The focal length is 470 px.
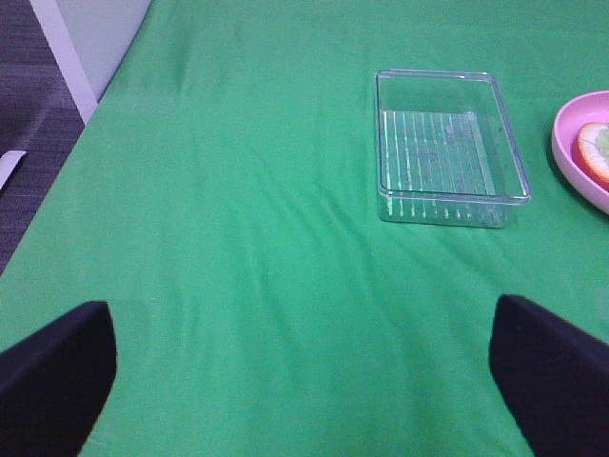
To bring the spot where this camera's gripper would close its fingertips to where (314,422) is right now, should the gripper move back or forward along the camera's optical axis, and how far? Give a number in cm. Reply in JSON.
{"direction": "forward", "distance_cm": 22.0}

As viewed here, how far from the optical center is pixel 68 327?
100 millimetres

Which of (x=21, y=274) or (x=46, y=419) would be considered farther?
(x=21, y=274)

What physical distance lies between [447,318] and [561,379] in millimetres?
314

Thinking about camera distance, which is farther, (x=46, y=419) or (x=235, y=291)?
(x=235, y=291)

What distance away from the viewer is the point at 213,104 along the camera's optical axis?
1.886ft

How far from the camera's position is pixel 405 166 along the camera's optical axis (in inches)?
20.01

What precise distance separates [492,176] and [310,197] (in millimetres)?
194

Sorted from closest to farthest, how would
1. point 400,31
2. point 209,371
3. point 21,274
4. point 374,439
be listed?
1. point 374,439
2. point 209,371
3. point 21,274
4. point 400,31

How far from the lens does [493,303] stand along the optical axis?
403 mm

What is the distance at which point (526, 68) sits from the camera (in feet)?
2.059

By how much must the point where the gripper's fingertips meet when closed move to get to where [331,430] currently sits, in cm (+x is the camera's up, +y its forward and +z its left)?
(-12.7, 21.7, -2.1)

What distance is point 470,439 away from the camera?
335 millimetres

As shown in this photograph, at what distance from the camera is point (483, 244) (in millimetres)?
442

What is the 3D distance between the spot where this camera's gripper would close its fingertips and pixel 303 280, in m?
0.296

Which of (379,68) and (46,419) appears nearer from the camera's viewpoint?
(46,419)

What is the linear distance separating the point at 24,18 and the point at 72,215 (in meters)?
2.022

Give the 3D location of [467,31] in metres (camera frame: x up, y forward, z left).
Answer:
(0.254, 0.685, -0.239)

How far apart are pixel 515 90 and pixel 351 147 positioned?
0.777ft

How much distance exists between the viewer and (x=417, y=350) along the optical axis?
0.375 meters

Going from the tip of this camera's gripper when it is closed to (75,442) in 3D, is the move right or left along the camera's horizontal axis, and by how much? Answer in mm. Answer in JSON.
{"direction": "left", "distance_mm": 48}

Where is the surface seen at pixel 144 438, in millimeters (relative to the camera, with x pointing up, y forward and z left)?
(-162, 334, 112)

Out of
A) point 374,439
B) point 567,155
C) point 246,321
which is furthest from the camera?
point 567,155

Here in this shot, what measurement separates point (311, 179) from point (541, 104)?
1.016ft

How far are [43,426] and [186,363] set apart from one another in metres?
0.292

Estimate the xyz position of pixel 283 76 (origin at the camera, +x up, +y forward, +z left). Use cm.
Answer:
(17.1, 61.4, 2.6)

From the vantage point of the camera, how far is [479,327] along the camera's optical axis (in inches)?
15.28
